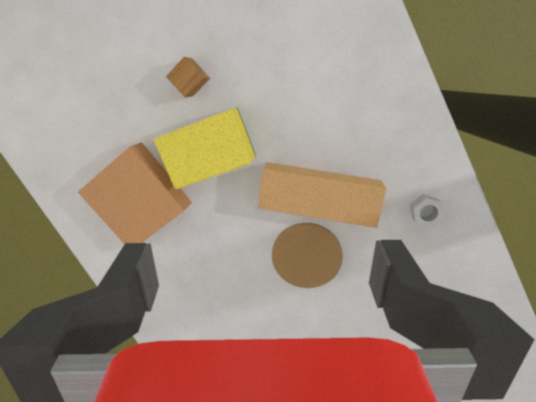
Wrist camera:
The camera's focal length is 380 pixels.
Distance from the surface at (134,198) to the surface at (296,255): 0.21 m
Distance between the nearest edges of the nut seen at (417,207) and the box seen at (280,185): 0.04 m
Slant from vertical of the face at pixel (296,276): 90°
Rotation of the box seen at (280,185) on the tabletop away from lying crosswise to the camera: 8°
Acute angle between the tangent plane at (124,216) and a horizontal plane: 0°
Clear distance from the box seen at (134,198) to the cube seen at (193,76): 0.09 m
